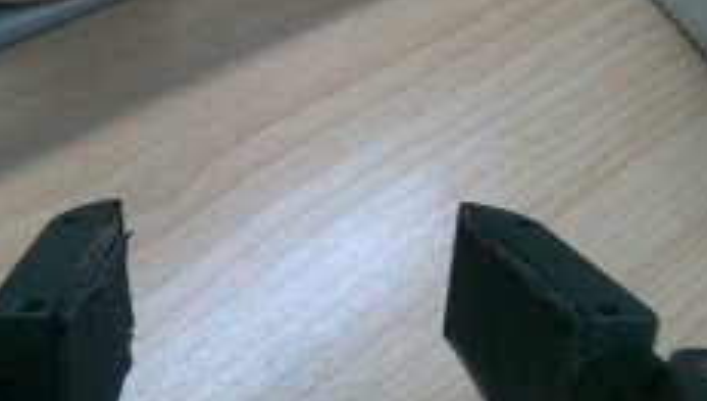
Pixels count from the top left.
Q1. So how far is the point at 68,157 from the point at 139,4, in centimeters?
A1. ~6.8 centimeters

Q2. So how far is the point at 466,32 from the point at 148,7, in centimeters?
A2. ~11.3 centimeters

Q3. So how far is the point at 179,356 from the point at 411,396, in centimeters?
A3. ~6.0 centimeters

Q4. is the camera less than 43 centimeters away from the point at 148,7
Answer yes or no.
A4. yes

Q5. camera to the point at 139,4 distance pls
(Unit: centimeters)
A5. ~22.4 centimeters

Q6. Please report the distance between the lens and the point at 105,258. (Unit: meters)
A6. ~0.089 meters

